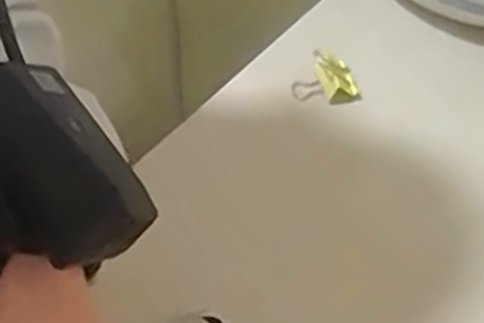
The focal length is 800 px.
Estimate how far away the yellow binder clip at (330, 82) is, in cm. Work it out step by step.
Edges: (291, 90), (360, 90)
Real span ≈ 4.6 cm
Span in the image = 360 - 291 = 69 px
Distance = focal length · real span / span in the image = 800 · 4.6 / 69 = 53.3 cm
